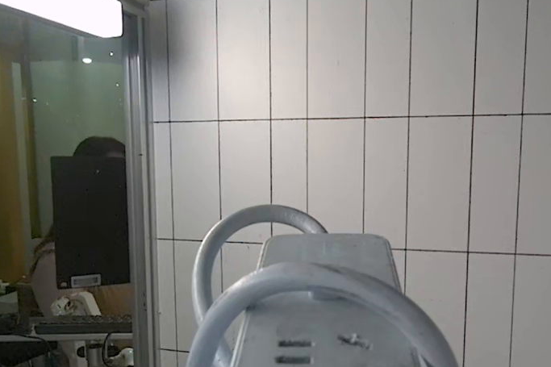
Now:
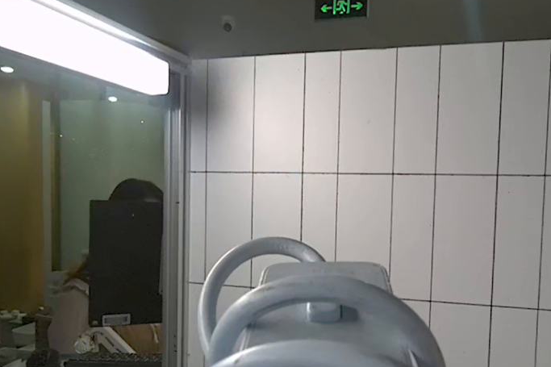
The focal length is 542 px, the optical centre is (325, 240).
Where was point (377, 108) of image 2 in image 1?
[346, 48]
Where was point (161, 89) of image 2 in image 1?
[116, 31]
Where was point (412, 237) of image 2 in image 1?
[386, 184]
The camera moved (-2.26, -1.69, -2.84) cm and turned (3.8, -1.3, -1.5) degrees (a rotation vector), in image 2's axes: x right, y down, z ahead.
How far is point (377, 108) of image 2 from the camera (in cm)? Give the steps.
Match in image 1: (346, 48)
Lens distortion: small, but non-square pixels can throw off triangulation
Depth by eye ≈ 76.0 cm
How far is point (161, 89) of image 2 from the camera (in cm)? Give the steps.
Match in image 1: (116, 31)
Lens distortion: small, but non-square pixels can throw off triangulation
Depth by eye ≈ 74.0 cm
